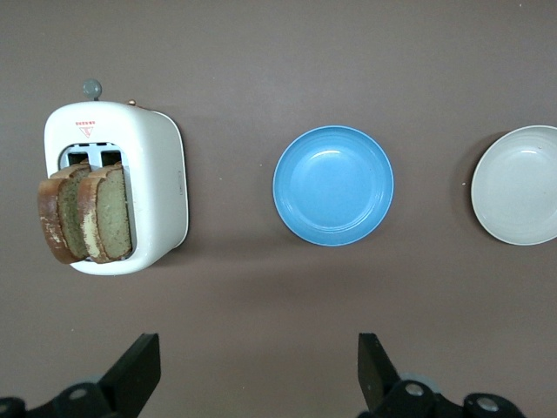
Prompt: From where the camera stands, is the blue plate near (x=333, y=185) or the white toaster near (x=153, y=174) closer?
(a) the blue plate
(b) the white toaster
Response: (b) the white toaster

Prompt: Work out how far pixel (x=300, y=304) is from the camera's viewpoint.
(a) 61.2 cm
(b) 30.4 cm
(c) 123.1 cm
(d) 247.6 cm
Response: (a) 61.2 cm

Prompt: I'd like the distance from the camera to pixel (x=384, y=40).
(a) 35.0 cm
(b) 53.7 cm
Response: (b) 53.7 cm

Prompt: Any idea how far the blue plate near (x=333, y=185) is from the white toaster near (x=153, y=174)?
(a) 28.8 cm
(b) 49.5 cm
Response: (a) 28.8 cm

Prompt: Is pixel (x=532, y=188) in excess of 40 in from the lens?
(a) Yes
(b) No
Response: (b) No

